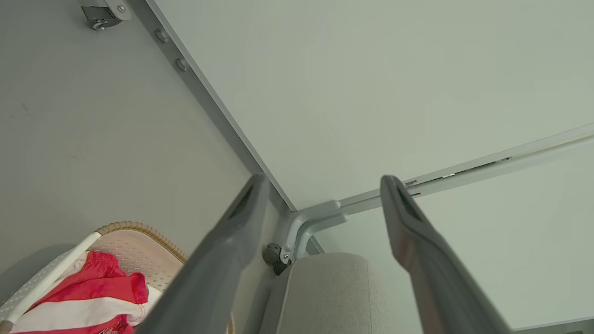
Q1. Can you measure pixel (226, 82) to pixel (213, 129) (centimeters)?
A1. about 15.7cm

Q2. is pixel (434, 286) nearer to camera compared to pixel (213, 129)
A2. yes

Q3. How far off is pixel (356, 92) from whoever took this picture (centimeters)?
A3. about 71.9cm

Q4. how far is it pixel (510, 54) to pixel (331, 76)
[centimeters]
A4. about 42.1cm

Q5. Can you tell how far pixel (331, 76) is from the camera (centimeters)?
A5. about 70.7cm

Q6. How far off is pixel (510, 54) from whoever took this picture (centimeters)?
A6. about 59.8cm

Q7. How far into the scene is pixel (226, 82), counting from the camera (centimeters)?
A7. about 76.8cm

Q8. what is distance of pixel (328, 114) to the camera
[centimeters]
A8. about 76.6cm

